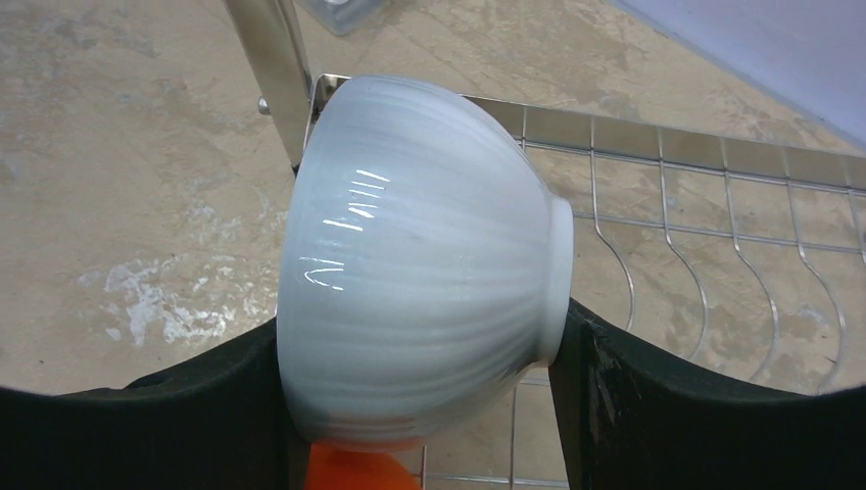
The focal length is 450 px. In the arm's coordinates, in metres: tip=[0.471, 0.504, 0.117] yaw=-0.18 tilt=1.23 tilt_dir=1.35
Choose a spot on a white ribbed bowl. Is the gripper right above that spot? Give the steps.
White ribbed bowl: at (425, 273)
Going straight down, the gripper lands at: (436, 297)
Error right in the picture ≈ -0.010 m
Error up in the picture ≈ -0.008 m (measured in the arm's xy plane; from this camera angle, the point appears above the landing spot)
Picture right, in the arm's axes = (cos(yaw), sin(yaw)) = (cos(-0.18), sin(-0.18)) = (0.984, -0.179)
Picture up, in the arm's axes = (-sin(yaw), cos(yaw)) = (0.179, 0.984)
Move = error right × picture right + error up × picture up = -0.010 × (0.984, -0.179) + (-0.008) × (0.179, 0.984) = (-0.011, -0.006) m
Goal = tip + move = (0.471, 0.504) + (-0.011, -0.006) = (0.460, 0.498) m
Length of the move = √((-0.011)² + (-0.006)²) = 0.013 m
Lined up (within 0.02 m)? 0.013 < 0.02, so yes
